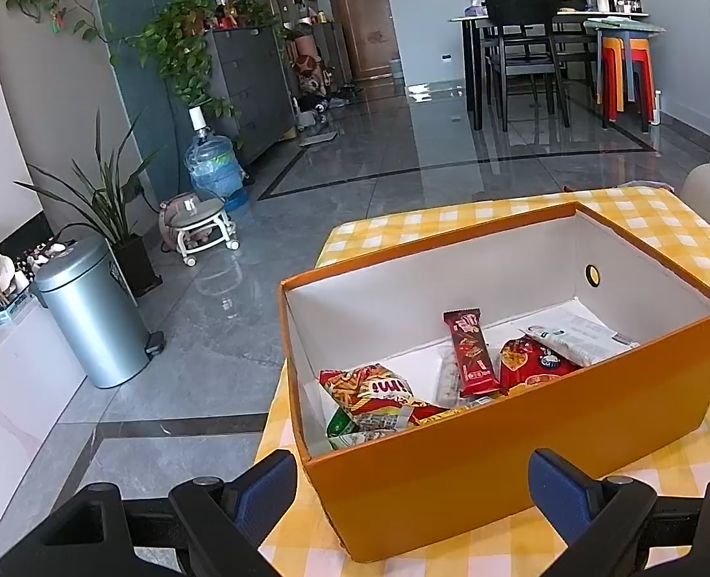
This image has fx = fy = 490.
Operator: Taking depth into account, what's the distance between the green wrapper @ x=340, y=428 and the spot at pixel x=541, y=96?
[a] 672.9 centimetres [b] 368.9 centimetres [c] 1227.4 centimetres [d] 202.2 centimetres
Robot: [b] 368.9 centimetres
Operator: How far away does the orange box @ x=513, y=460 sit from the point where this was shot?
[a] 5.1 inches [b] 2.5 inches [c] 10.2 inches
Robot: [c] 10.2 inches
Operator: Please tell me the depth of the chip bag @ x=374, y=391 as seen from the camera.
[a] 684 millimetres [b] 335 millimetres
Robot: [b] 335 millimetres
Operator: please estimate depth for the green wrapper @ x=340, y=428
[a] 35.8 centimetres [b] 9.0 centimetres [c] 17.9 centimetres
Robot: [a] 35.8 centimetres
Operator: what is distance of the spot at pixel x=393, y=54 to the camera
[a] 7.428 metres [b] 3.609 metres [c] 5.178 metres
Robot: [c] 5.178 metres
